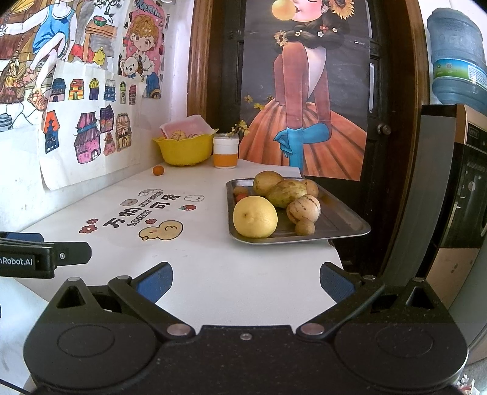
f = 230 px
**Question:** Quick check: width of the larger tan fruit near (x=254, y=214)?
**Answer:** Roughly 5.4 centimetres.

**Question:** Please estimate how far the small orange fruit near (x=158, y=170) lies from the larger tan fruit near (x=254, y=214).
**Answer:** Roughly 43.4 centimetres.

